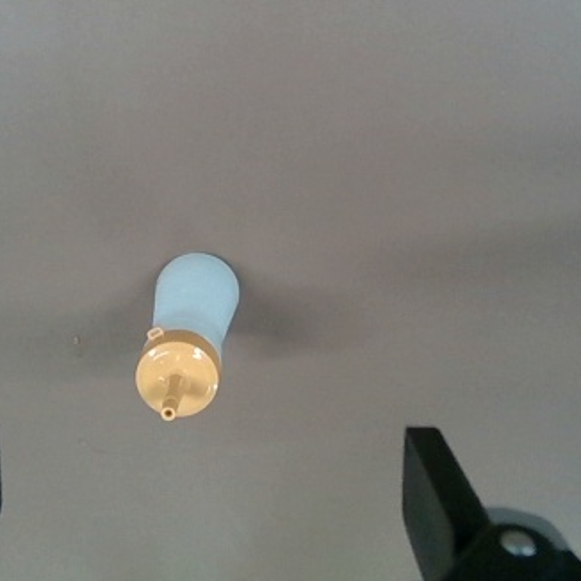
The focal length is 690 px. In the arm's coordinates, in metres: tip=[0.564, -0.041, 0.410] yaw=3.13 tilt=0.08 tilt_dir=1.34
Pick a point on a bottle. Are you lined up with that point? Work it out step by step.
Bottle: pixel (189, 334)
Going straight down, the gripper lands at: (243, 163)
Offset right in the image ~ -0.033 m
Offset up in the image ~ -0.089 m
Image right, in the arm's axes = (cos(yaw), sin(yaw)) = (cos(3.13), sin(3.13)) = (-1.000, 0.012)
Image up, in the arm's axes = (-sin(yaw), cos(yaw)) = (-0.012, -1.000)
Move = offset right * image right + offset up * image up = -0.033 * (-1.000, 0.012) + (-0.089) * (-0.012, -1.000) = (0.034, 0.089) m
New position = tip + move = (0.564, -0.041) + (0.034, 0.089) = (0.598, 0.048) m
Length of the move = sqrt(0.034**2 + 0.089**2) = 0.095 m
Lined up (within 0.02 m)? 0.095 >= 0.02, so no
